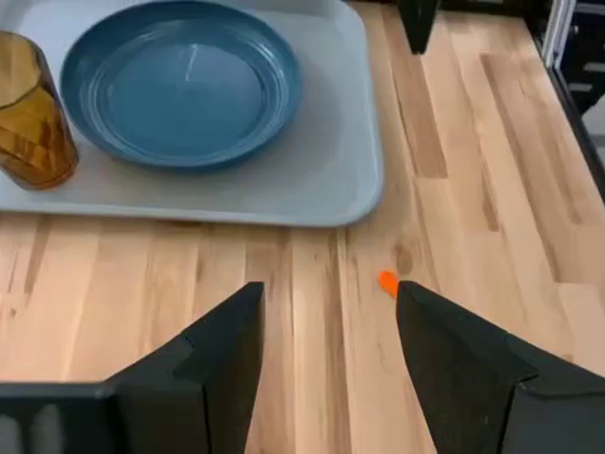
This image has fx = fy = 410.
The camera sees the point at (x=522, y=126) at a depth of 20.1in.
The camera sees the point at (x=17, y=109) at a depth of 11.7in.
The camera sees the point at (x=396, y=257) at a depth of 15.9in.
